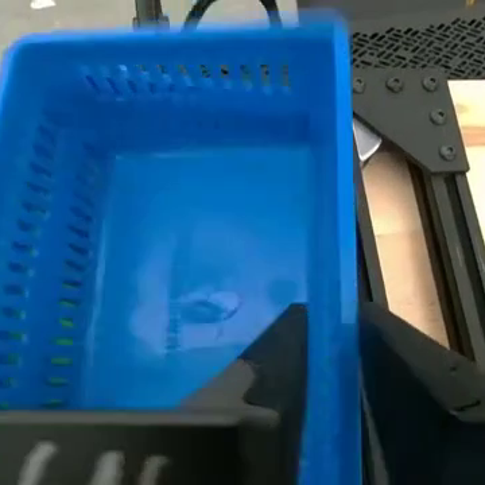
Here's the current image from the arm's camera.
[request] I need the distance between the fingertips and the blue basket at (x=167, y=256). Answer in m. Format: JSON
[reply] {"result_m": 0.101}
